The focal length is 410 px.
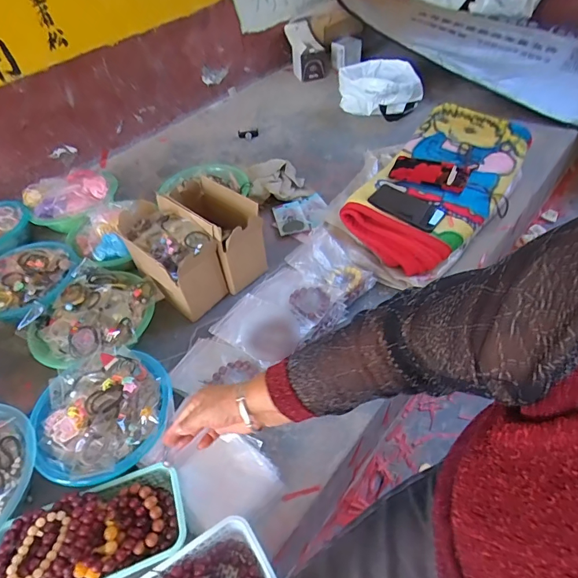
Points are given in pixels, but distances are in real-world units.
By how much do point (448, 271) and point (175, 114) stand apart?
117.1cm

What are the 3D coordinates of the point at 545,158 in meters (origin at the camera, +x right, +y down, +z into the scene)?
(0.736, -0.376, 1.180)

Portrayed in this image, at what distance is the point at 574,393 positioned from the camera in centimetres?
22.7

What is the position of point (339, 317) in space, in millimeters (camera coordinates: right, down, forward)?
(104, 58, 851)

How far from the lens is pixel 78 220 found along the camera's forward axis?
1052 mm

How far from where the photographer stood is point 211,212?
0.98 meters

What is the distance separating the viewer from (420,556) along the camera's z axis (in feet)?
1.33

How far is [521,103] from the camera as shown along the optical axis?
1417 millimetres

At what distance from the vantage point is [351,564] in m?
0.43

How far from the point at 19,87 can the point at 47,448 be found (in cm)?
102.1

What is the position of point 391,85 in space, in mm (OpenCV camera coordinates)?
(335, -660, 1332)

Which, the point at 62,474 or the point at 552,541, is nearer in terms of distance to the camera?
the point at 552,541

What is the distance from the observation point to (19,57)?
3.657 ft

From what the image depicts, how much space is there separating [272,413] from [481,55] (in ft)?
5.30

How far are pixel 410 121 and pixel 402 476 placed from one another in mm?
1130

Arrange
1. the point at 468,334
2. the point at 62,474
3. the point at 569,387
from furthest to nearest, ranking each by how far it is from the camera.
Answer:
the point at 62,474 > the point at 468,334 > the point at 569,387

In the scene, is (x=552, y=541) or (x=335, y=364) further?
(x=335, y=364)

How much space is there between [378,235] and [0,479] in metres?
0.80

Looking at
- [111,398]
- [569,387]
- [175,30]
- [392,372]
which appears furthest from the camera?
[175,30]

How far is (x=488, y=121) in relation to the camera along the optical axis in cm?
106.3

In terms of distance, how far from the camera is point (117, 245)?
94.1 cm

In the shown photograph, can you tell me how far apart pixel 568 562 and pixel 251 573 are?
449mm
